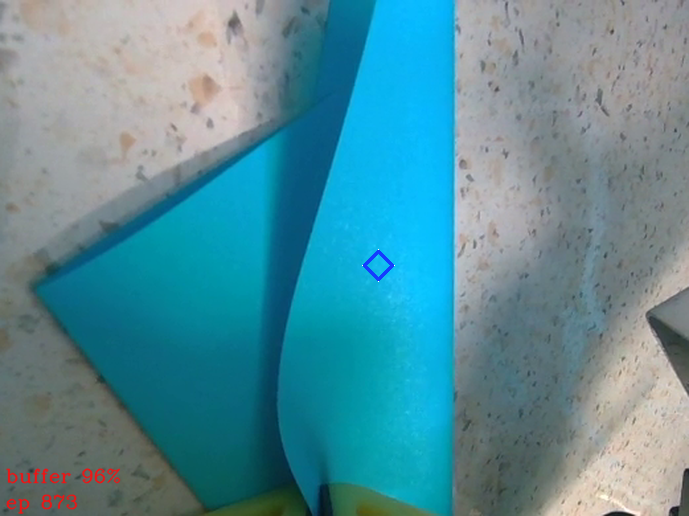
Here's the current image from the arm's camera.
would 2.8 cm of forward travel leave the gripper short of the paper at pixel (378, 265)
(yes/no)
no
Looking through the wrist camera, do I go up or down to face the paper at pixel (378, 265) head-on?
up
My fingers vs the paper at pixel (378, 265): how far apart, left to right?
0.9 cm to the right
